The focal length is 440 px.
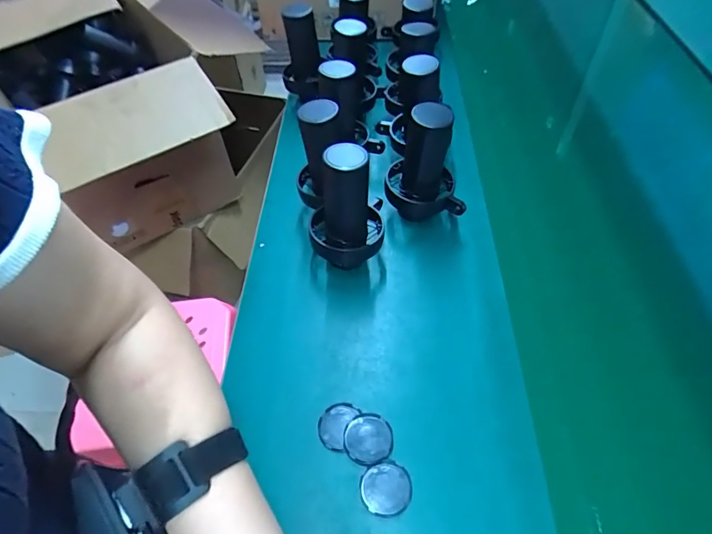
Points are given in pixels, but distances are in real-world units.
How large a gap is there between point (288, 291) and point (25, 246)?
416mm

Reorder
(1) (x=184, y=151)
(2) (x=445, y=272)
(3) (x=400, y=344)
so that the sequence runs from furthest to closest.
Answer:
(1) (x=184, y=151), (2) (x=445, y=272), (3) (x=400, y=344)

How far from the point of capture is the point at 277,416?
1.610 ft

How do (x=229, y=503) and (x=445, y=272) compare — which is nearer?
(x=229, y=503)

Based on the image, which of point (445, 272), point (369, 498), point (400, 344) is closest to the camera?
point (369, 498)

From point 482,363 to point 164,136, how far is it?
0.68 meters

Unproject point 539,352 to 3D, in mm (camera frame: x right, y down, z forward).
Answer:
(963, 450, 2329)

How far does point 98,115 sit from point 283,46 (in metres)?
0.45

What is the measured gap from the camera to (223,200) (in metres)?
1.24

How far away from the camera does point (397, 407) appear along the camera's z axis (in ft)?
1.60

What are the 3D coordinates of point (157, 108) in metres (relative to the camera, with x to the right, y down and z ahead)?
(-0.373, -0.299, 0.836)

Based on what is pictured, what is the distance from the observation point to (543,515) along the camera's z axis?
17.23 inches

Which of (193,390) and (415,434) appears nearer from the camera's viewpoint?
(193,390)

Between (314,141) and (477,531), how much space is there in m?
0.47

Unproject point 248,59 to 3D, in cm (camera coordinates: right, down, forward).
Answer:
(-49.9, -96.3, 206.6)

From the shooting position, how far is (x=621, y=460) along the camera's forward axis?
4.892 feet

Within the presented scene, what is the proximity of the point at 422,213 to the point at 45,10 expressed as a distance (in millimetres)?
1316

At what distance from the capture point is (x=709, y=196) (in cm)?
174.9

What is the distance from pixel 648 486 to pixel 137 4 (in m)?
2.08

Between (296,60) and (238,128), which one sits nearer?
(296,60)

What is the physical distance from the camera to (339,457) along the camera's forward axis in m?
0.46

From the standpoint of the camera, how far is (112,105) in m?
0.83

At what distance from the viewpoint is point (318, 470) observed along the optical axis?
0.45 metres
